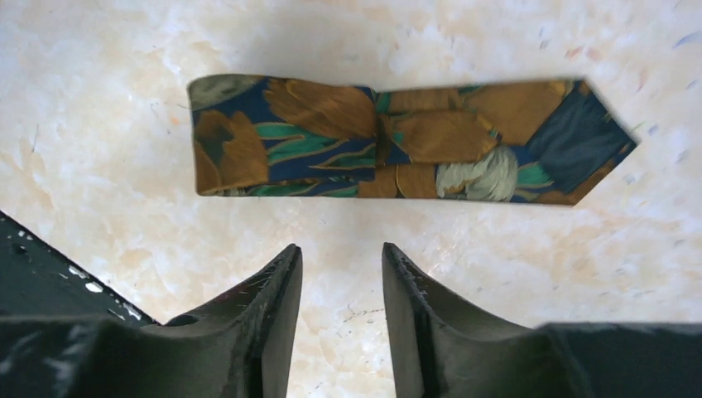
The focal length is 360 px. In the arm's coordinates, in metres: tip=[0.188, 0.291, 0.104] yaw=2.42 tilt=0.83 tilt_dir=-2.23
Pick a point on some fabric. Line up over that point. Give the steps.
Fabric: at (520, 143)
Spot straight below the gripper: (352, 225)
Gap right in the picture ≈ 0.108 m
Gap up in the picture ≈ 0.055 m
Picture right, in the arm's axes = (cos(yaw), sin(yaw)) = (cos(2.42), sin(2.42)) = (-0.751, 0.661)
Picture up, in the arm's axes = (-sin(yaw), cos(yaw)) = (-0.661, -0.751)
Move = gap right × picture right + gap up × picture up = 0.108 × (-0.751, 0.661) + 0.055 × (-0.661, -0.751) = (-0.117, 0.030) m
Goal = tip + move = (0.188, 0.291) + (-0.117, 0.030) = (0.071, 0.321) m
Distance to move = √((-0.117)² + 0.030²) = 0.121 m
Lined up to begin with (within 0.02 m)? 0.121 ≥ 0.02, so no
